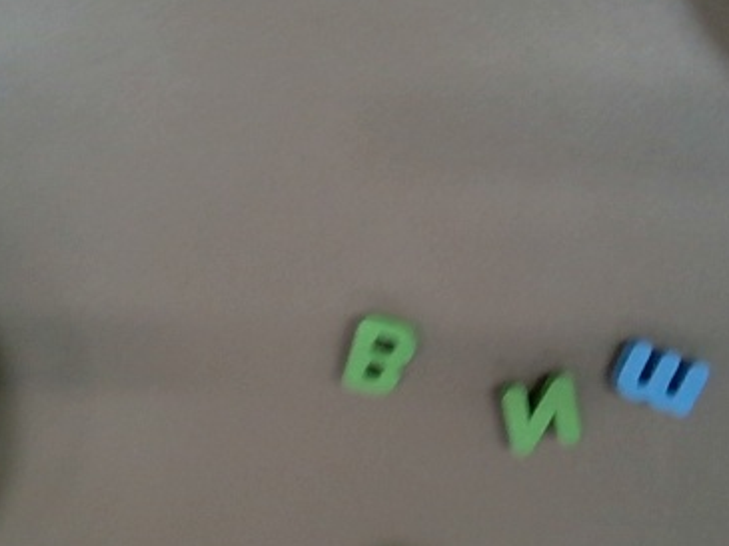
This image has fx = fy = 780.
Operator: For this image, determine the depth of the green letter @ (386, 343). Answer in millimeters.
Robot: 326 mm.
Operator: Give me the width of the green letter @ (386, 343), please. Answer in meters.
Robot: 0.02 m.
